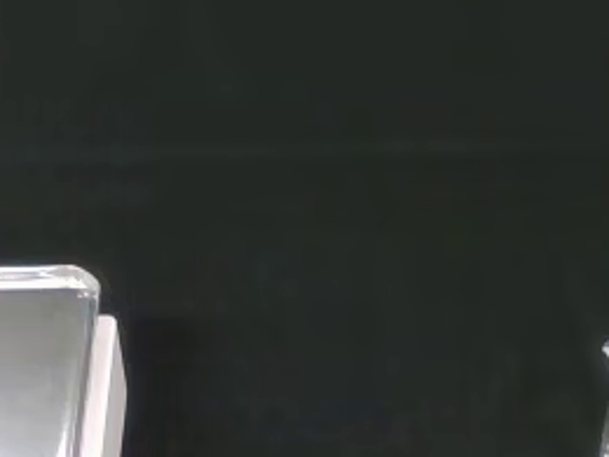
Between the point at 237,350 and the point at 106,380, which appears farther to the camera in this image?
the point at 237,350

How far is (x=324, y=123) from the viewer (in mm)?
840

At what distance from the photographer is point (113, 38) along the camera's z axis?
2.975 ft

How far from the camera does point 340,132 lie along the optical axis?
83.4cm

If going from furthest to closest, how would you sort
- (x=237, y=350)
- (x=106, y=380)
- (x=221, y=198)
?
(x=221, y=198) → (x=237, y=350) → (x=106, y=380)

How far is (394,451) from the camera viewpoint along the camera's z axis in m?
0.65

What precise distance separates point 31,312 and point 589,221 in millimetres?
312

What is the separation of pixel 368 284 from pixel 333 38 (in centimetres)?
23.2

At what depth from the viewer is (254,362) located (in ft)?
2.27

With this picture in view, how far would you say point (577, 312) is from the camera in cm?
72.0

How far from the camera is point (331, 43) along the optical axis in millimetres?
905

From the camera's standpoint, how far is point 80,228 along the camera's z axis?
76.7 cm

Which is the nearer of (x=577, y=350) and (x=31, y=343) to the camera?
(x=31, y=343)

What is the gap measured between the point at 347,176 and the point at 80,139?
0.16 meters

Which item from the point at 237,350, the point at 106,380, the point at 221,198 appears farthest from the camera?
the point at 221,198

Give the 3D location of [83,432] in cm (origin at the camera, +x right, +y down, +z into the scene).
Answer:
(-9.0, 8.3, 58.4)

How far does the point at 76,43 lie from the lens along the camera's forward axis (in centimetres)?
90.2

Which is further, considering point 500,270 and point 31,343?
point 500,270

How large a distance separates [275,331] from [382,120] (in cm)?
18.7

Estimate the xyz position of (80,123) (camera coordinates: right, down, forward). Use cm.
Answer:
(-13.1, -6.2, 83.8)

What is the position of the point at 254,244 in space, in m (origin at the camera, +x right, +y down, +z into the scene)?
(-0.027, 0.009, 0.756)

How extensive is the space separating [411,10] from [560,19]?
0.10 meters

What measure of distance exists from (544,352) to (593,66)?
256 millimetres
